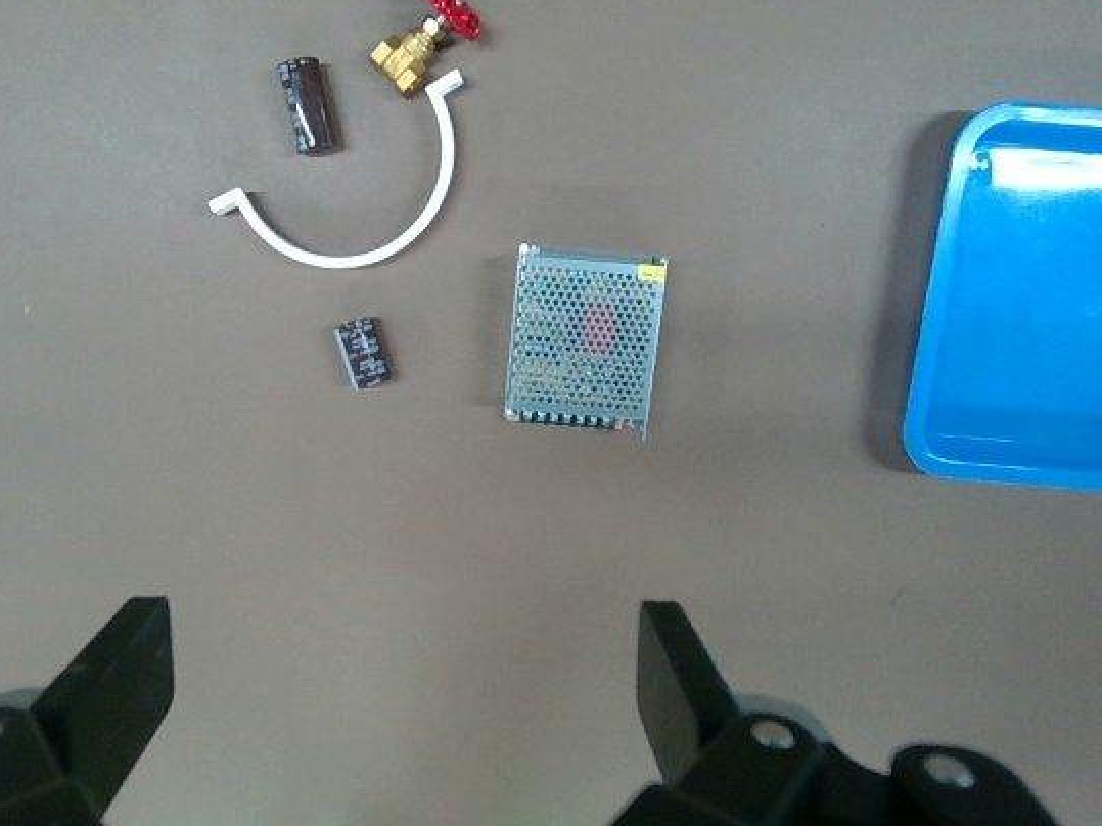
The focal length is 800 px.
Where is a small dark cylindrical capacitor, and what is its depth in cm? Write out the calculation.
Pixel: (299, 74)
Edges: (297, 57), (320, 155)
Size in the image = √((320 - 297)² + (155 - 57)²) = 101 px
True size ≈ 6.6 cm
Depth = focal length × true size / size in the image = 800 × 6.6 / 101 = 52.3 cm
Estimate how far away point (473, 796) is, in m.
0.651
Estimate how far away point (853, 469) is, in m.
0.600
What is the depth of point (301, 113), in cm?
54.1
